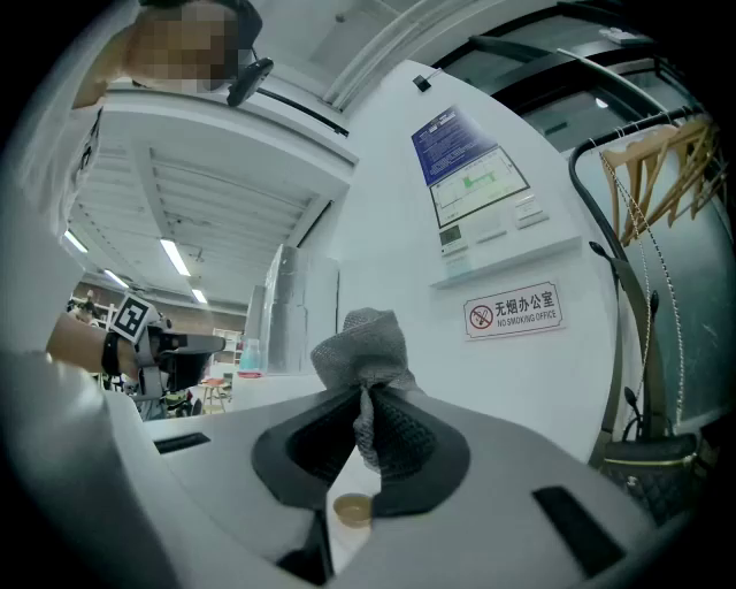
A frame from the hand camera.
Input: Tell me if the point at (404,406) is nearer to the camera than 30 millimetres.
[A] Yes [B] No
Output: B
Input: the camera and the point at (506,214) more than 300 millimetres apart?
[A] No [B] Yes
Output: B
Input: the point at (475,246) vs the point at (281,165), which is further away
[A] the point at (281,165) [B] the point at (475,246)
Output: A
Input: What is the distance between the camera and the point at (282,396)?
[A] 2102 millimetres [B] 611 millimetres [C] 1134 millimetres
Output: B
